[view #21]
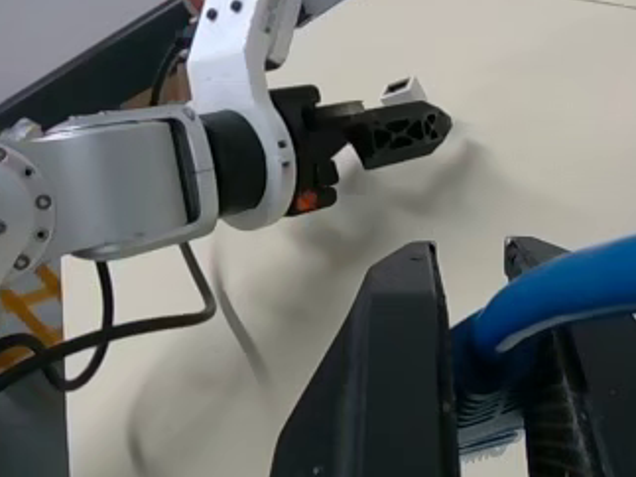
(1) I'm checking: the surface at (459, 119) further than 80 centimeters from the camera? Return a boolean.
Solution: False
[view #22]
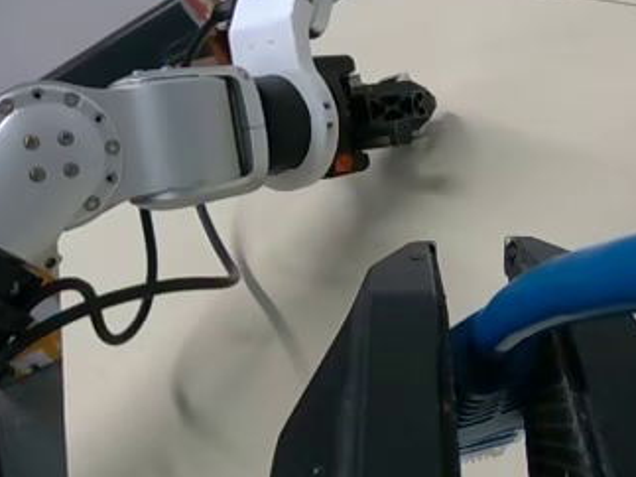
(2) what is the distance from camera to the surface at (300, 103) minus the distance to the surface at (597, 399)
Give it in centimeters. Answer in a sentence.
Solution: Relative to the surface at (597, 399), the surface at (300, 103) is further back by 29 centimeters.
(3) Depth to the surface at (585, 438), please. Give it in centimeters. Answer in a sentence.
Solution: From the lens, the surface at (585, 438) is about 6 centimeters away.
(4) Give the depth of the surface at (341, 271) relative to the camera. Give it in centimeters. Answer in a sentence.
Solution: In camera coordinates, the surface at (341, 271) has a depth of 39 centimeters.
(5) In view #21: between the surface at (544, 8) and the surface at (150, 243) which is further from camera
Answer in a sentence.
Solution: Of the surface at (544, 8) and the surface at (150, 243), the one sitting further away is the surface at (544, 8).
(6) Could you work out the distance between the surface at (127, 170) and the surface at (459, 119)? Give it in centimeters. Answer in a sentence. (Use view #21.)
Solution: The real-world distance between the surface at (127, 170) and the surface at (459, 119) is approximately 21 centimeters.
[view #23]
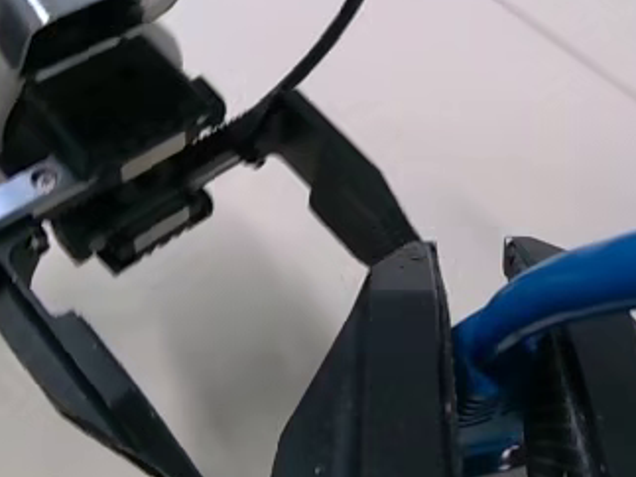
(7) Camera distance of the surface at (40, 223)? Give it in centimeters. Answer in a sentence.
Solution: The camera depth at the surface at (40, 223) is 19 centimeters.
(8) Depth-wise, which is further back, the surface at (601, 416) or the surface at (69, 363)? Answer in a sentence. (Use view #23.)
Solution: Between the surface at (601, 416) and the surface at (69, 363), the object deeper in the scene is the surface at (69, 363).
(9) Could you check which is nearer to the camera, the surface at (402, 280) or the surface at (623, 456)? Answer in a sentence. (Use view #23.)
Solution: Between the surface at (402, 280) and the surface at (623, 456), the lens is nearest to the surface at (623, 456).
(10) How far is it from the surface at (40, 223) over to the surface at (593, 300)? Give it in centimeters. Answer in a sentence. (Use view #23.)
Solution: The surface at (40, 223) and the surface at (593, 300) sit about 16 centimeters from each other.
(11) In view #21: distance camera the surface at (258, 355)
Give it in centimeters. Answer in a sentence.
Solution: The surface at (258, 355) has a depth from the camera of 37 centimeters.
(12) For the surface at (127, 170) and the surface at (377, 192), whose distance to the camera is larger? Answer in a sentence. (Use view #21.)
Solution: Given the surface at (127, 170) and the surface at (377, 192), the farther one from the lens is the surface at (377, 192).
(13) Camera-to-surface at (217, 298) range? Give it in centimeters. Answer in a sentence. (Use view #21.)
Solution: Seen from the camera, the surface at (217, 298) lies at a depth of 43 centimeters.
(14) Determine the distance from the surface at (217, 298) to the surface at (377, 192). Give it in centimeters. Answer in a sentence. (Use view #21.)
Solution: The segment joining the surface at (217, 298) and the surface at (377, 192) has a length of 10 centimeters.
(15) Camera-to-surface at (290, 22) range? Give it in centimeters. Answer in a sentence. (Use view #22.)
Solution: The distance between the lens and the surface at (290, 22) is 35 centimeters.
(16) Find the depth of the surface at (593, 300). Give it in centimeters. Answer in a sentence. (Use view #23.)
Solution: The camera sees the surface at (593, 300) at a depth of 6 centimeters.
